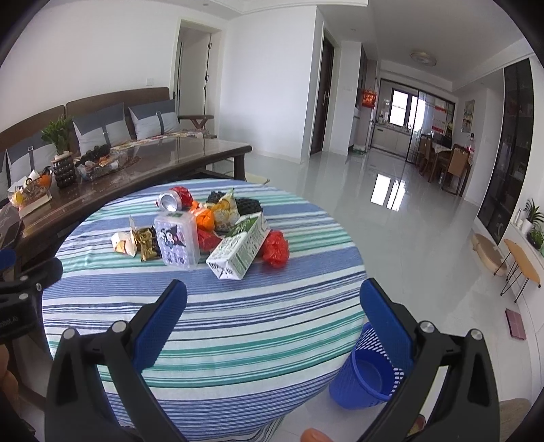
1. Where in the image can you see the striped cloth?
(258, 326)
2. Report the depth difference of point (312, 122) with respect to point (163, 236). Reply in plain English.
With point (163, 236) set to zero depth, point (312, 122) sits at 228.6 centimetres.
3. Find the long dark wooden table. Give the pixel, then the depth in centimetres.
(163, 163), 71.0 centimetres
